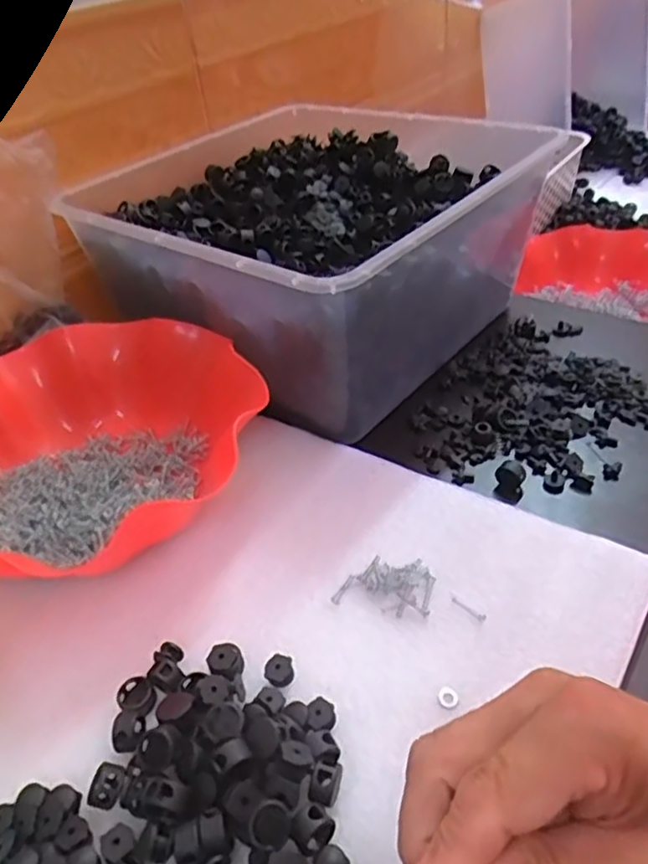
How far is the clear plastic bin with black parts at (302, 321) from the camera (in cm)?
53.7
